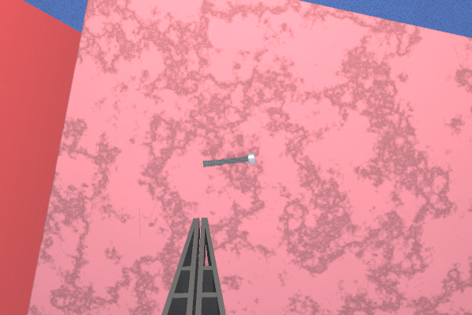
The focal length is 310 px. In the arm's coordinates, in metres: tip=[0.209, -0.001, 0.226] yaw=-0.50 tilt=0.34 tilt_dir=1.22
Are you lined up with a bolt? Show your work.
Bolt: at (231, 161)
Spot straight below the gripper: (219, 161)
Error right in the image ~ 0.013 m
Error up in the image ~ 0.000 m
Image right, in the arm's axes = (cos(yaw), sin(yaw)) = (cos(-0.50), sin(-0.50)) = (0.878, -0.479)
Image up, in the arm's axes = (-sin(yaw), cos(yaw)) = (0.479, 0.878)
Move = error right * image right + error up * image up = 0.013 * (0.878, -0.479) + 0.000 * (0.479, 0.878) = (0.011, -0.006) m
Goal = tip + move = (0.209, -0.001) + (0.011, -0.006) = (0.220, -0.007) m
Length of the move = sqrt(0.011**2 + (-0.006)**2) = 0.013 m
Lined up (within 0.02 m)? 0.013 < 0.02, so yes
